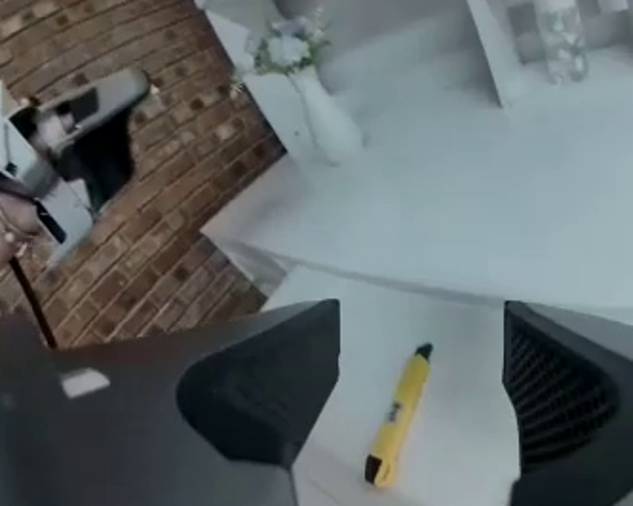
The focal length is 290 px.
is the point at (453, 128) nearer to camera compared to the knife at (400, 415)
[A] No
[B] Yes
[A]
The point at (390, 69) vs the point at (364, 428): how much deeper into the scene is the first?
[A] 400 millimeters
[B] 216 millimeters
[A]
Can you estimate how far the point at (411, 252) is from the knife at (400, 415)?
[A] 1951 millimeters
[B] 890 millimeters
[C] 185 millimeters
[D] 406 millimeters
[C]
please estimate depth for the point at (343, 290)
[A] 245 millimeters
[B] 518 millimeters
[B]
Give me the depth of the point at (411, 252).
[A] 304 millimeters
[B] 551 millimeters
[A]
What's the depth to the point at (213, 122)?
[A] 1458 millimeters
[B] 895 millimeters
[B]
